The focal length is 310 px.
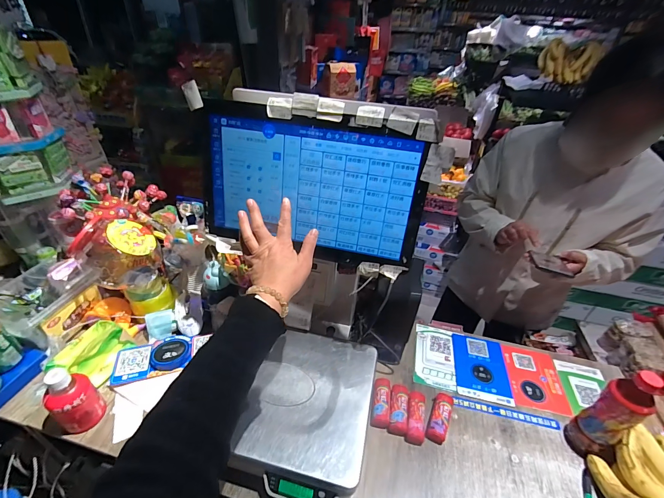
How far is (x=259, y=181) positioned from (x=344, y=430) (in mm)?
450

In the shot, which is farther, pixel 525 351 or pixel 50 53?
pixel 50 53

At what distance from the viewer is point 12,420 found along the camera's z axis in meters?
0.60

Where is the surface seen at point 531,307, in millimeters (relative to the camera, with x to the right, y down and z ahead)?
(657, 191, 1026)

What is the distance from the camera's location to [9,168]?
0.69 m

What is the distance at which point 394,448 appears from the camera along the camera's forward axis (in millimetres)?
597

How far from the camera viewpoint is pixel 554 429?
2.137 ft

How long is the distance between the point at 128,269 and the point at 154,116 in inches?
77.32

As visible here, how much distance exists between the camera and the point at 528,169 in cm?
90.8

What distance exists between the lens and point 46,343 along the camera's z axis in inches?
27.55

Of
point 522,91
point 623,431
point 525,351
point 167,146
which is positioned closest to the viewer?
point 623,431

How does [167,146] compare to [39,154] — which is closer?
[39,154]

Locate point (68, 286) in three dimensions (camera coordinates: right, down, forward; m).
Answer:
(-0.595, 0.084, 0.704)

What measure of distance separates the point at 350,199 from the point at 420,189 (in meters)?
0.11

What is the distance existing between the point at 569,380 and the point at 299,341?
0.66 meters

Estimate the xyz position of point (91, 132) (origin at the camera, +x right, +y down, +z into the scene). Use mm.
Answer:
(-897, -434, 1163)

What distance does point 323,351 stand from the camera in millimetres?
657

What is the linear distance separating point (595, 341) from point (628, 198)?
1.375 feet

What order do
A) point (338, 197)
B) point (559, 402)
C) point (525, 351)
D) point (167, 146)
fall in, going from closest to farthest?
point (338, 197), point (559, 402), point (525, 351), point (167, 146)

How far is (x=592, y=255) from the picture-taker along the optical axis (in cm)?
84.2

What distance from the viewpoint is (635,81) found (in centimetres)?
65.8

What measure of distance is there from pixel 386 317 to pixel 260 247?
13.95 inches

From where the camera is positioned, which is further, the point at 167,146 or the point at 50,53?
the point at 167,146
